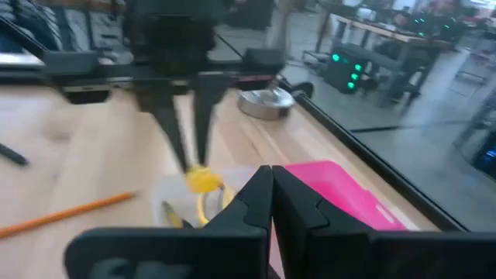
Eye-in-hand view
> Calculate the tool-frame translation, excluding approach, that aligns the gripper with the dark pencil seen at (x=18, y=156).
left by 31.5 cm, down by 8.2 cm
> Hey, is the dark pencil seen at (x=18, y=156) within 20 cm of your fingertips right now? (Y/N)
N
